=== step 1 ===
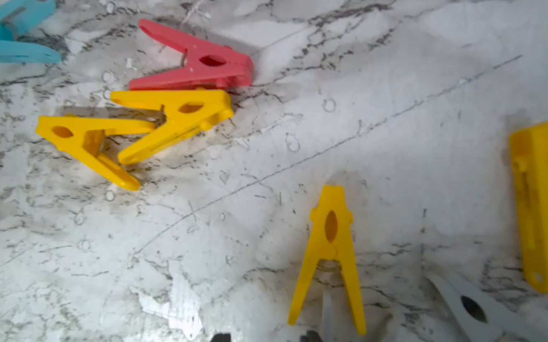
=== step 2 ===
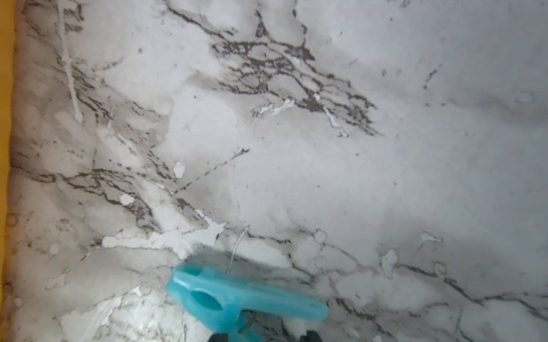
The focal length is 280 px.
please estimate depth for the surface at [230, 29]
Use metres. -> 0.111 meters.
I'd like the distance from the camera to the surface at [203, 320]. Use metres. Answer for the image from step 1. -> 0.123 meters.
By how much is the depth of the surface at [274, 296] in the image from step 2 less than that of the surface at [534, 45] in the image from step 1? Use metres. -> 0.021 meters.
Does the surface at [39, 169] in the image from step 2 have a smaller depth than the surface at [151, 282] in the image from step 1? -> Yep.
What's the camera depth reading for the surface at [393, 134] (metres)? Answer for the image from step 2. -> 0.107 meters.
